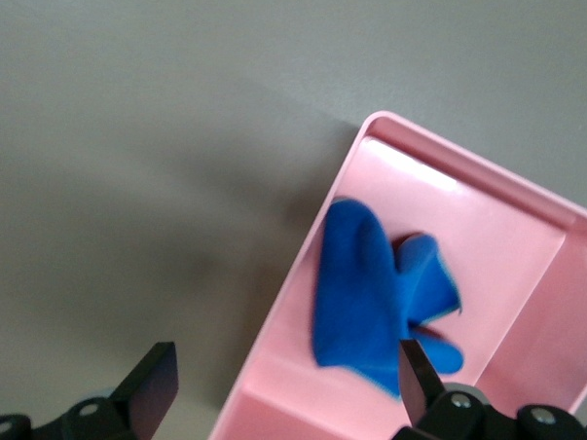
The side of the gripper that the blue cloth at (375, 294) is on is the right.
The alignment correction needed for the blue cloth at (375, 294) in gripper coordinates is 63 mm right and 28 mm down.
